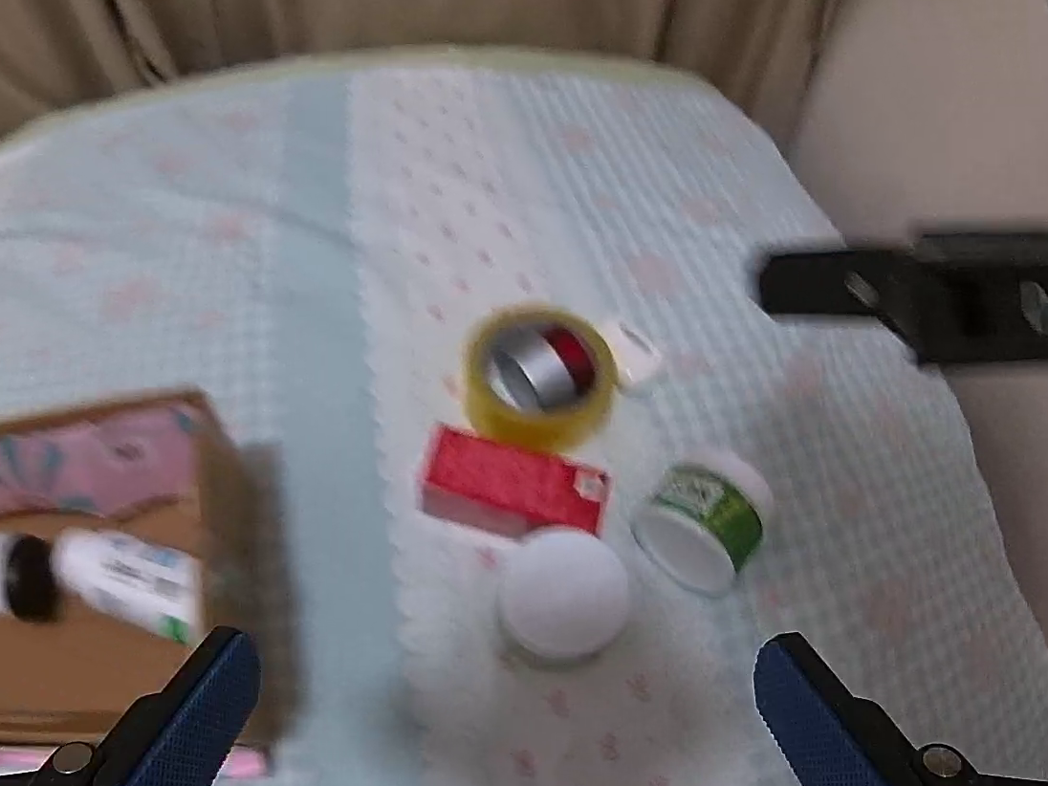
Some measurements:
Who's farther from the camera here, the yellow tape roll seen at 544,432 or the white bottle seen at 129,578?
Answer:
The yellow tape roll.
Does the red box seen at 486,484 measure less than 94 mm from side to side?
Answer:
Yes.
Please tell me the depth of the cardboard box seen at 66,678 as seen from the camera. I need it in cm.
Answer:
Approx. 27.6 cm.
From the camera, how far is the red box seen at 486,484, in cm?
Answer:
Approx. 34.0 cm.
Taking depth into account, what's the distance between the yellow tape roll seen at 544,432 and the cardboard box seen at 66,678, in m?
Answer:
Approx. 0.346 m.
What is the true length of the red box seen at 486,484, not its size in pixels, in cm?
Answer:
Approx. 10.6 cm.
